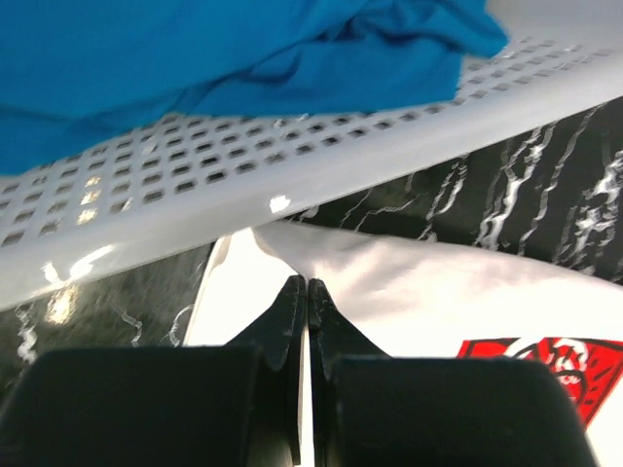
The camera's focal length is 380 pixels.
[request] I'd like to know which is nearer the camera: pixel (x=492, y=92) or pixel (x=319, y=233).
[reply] pixel (x=492, y=92)
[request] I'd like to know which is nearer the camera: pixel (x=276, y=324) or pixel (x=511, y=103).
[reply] pixel (x=276, y=324)
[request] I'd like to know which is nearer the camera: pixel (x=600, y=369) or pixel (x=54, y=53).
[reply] pixel (x=54, y=53)
